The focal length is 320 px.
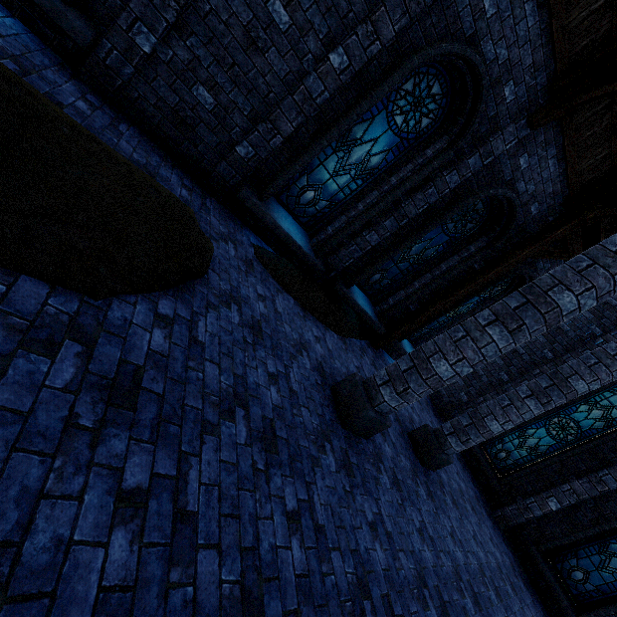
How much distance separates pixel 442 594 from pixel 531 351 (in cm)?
902

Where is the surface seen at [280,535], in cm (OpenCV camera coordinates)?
(-23, 184, 260)

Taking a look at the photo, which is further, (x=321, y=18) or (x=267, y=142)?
(x=267, y=142)

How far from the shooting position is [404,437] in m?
6.75

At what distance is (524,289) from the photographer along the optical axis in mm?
4085

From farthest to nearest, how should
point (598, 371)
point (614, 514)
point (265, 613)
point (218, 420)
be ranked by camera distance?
point (614, 514), point (598, 371), point (218, 420), point (265, 613)

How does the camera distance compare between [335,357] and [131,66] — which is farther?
[335,357]

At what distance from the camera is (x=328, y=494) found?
11.3 ft

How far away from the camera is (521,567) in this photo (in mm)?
8501

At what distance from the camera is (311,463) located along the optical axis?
3.53m

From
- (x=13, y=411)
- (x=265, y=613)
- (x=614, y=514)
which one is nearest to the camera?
(x=13, y=411)

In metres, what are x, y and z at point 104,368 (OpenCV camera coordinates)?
(-1.40, 0.41, 2.20)

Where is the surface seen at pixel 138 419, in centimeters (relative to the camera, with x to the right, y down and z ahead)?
(-116, 76, 219)

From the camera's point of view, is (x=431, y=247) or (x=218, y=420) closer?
(x=218, y=420)

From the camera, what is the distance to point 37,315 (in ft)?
6.68

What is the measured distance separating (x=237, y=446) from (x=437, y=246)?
7.24 metres

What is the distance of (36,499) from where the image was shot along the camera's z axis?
154 centimetres

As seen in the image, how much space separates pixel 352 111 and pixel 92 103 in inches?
145

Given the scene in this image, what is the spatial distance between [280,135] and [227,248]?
209 centimetres

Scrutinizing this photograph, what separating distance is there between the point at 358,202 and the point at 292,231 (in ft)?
5.29

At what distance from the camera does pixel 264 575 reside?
2.28m

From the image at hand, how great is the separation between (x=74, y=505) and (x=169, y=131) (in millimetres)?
5099

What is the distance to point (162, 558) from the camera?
1831 mm
